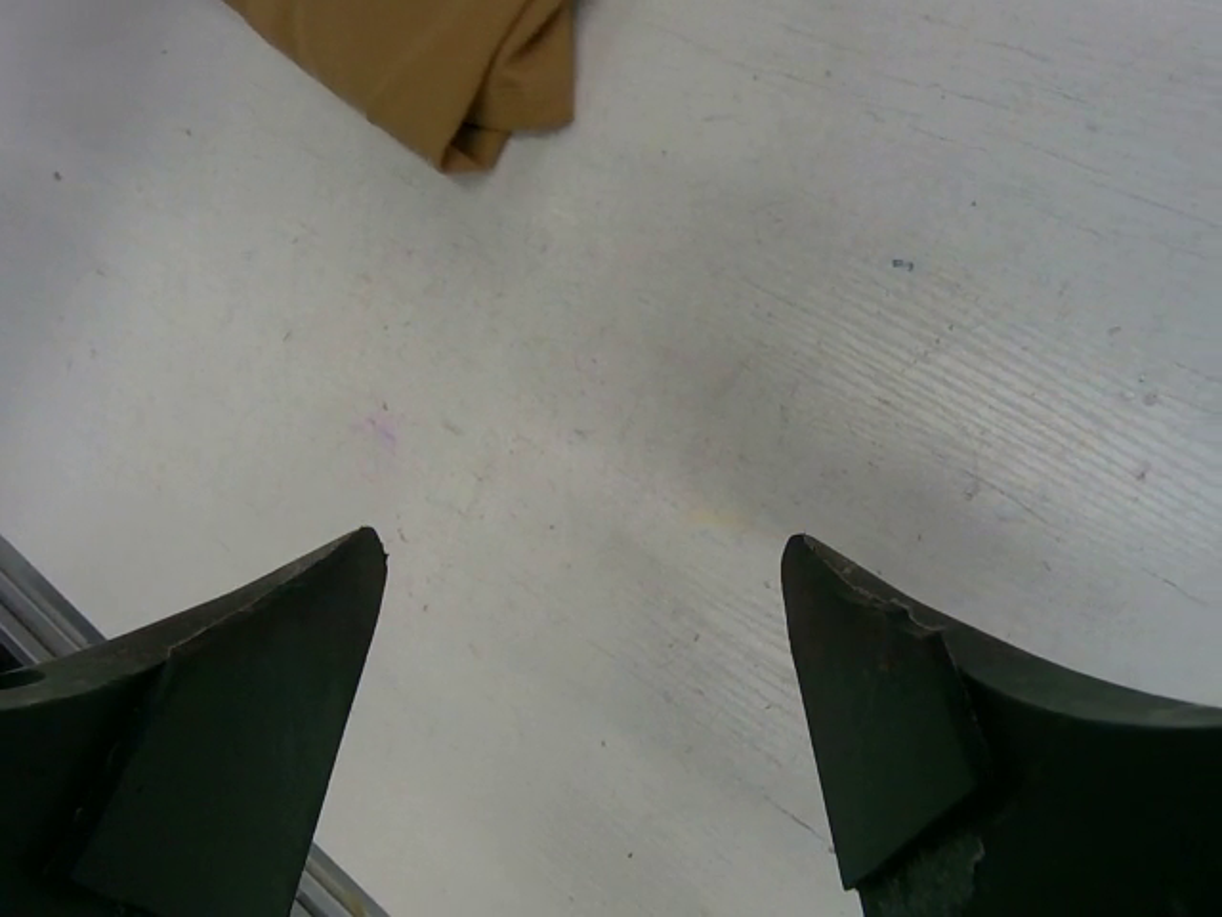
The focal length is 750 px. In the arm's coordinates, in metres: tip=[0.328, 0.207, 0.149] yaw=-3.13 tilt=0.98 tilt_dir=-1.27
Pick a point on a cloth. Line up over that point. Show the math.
Cloth: at (455, 75)
Where the gripper would land: (737, 528)
Offset right in the image ≈ -0.095 m
Offset up in the image ≈ 0.167 m
Image right, in the arm's axes = (cos(yaw), sin(yaw)) = (cos(-3.13), sin(-3.13)) = (-1.000, -0.012)
Image up, in the arm's axes = (-sin(yaw), cos(yaw)) = (0.012, -1.000)
Move = offset right · image right + offset up · image up = -0.095 · (-1.000, -0.012) + 0.167 · (0.012, -1.000) = (0.097, -0.166) m
New position = tip + move = (0.328, 0.207) + (0.097, -0.166) = (0.425, 0.041) m
Distance to move = √(0.097² + (-0.166)²) = 0.192 m
Lined up before moving (within 0.02 m)? 0.192 ≥ 0.02, so no
